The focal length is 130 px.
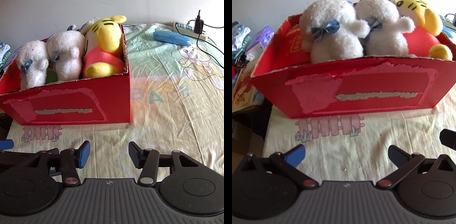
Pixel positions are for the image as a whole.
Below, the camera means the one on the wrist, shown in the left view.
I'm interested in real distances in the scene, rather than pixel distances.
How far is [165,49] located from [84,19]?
1.388 ft

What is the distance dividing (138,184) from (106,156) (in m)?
0.186

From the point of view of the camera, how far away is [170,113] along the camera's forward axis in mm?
263

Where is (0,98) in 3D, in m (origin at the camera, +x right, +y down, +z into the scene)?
(-0.222, -0.028, 0.183)

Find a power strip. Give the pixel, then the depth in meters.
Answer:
[190,29], 0.407 meters

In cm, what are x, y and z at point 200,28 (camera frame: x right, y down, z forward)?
(37.6, -35.1, 35.7)

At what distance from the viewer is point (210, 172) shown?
2.05 inches

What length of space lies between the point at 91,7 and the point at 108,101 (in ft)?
1.781

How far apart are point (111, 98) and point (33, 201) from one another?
0.564 ft

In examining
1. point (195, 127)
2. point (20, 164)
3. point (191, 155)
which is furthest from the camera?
point (195, 127)

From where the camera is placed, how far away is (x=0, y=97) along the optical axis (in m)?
0.184

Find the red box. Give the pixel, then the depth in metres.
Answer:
(83, 103), 0.206 metres

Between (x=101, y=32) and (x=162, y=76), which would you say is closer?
(x=101, y=32)

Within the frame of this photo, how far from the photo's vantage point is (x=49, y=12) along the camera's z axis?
17.78 inches

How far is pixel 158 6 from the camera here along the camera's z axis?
41.6 cm

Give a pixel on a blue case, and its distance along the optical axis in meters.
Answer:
(171,38), 0.388 meters

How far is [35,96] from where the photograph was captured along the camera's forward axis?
0.184 metres

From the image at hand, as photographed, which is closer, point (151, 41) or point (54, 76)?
point (54, 76)

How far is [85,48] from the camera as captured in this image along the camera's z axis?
22.0cm

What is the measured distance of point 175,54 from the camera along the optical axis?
36.7 centimetres

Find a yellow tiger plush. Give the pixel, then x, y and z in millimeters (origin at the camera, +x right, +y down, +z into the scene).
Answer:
(105,34), at (-10, -122, 177)
